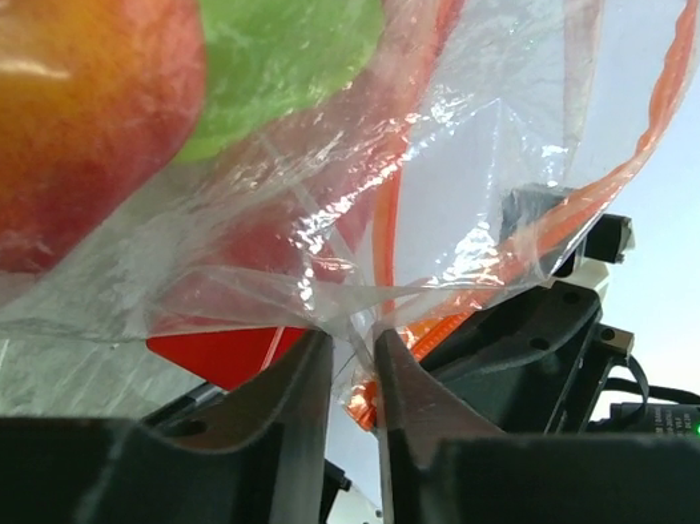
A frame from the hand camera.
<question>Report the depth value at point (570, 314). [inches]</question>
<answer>8.3 inches</answer>
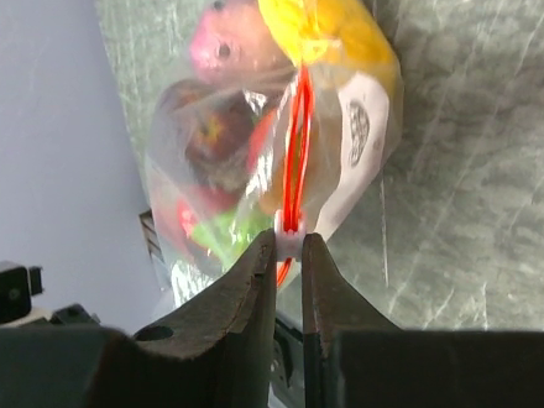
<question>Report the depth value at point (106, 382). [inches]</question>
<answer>1.3 inches</answer>
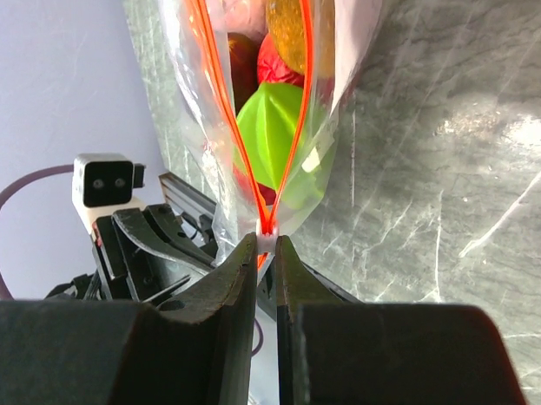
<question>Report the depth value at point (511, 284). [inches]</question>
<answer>8.2 inches</answer>
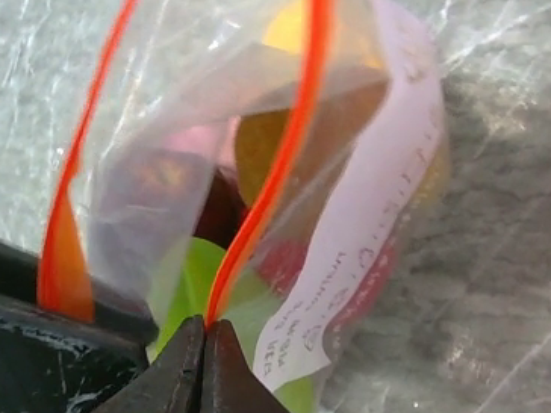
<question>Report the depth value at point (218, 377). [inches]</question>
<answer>3.9 inches</answer>
